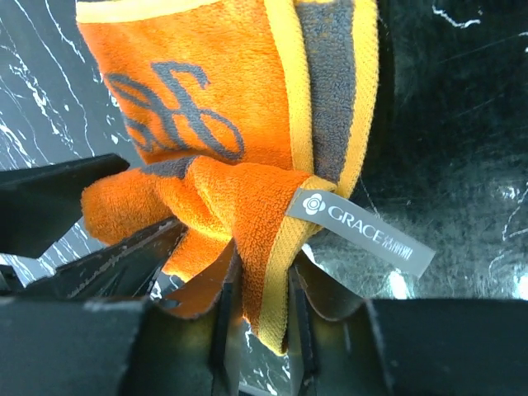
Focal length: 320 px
The grey label @ column 323, row 208: how wide? No need to be exact.
-> 0.01 m
What is the Euclidean distance between the grey label @ column 323, row 208 and the cloth @ column 208, row 78?
A) 0.24 m
B) 0.08 m
C) 0.04 m
D) 0.14 m
-> B) 0.08 m
Now determine: the grey label @ column 323, row 208 or the cloth @ column 208, row 78, which is farther from the camera?
A) the grey label
B) the cloth
-> B) the cloth
Let me know the length of the grey label @ column 323, row 208.
A) 0.06 m
B) 0.08 m
-> A) 0.06 m
